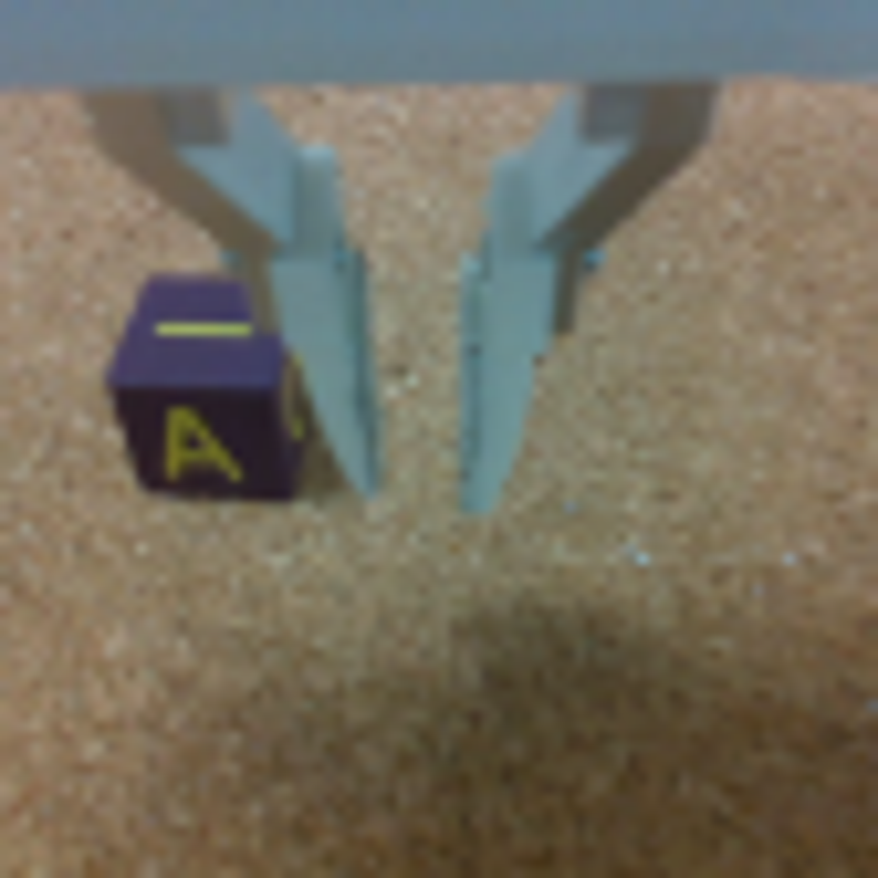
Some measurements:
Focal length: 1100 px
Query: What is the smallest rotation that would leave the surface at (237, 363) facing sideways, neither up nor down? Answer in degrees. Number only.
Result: 87
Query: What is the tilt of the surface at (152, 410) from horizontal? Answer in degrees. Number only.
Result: 87
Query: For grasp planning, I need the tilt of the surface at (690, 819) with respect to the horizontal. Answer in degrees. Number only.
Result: 0
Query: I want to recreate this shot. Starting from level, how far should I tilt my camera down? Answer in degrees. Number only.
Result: 47
